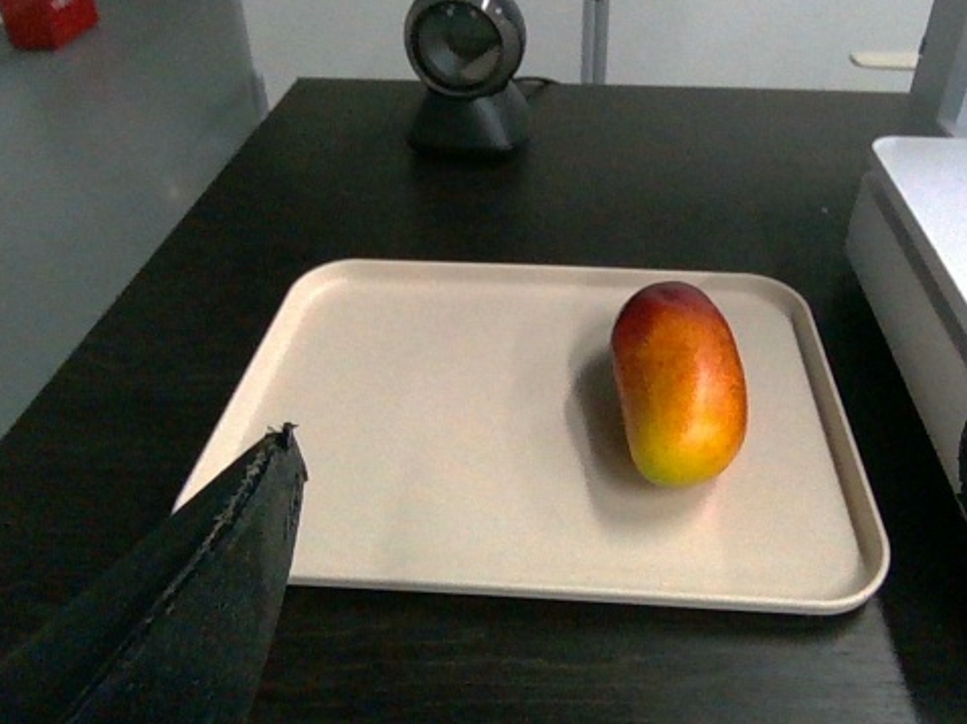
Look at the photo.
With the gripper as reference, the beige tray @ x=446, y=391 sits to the left.
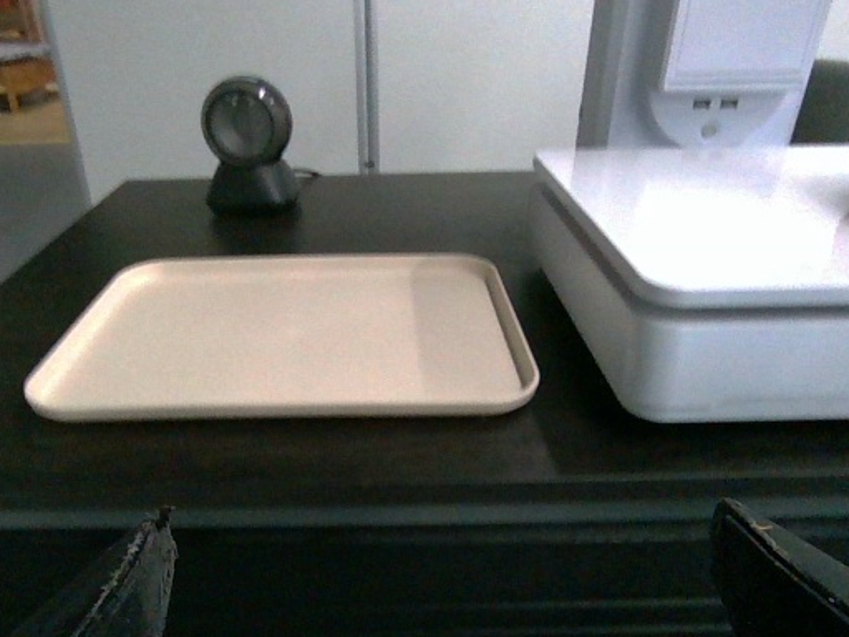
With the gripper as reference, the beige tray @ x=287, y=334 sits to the left.
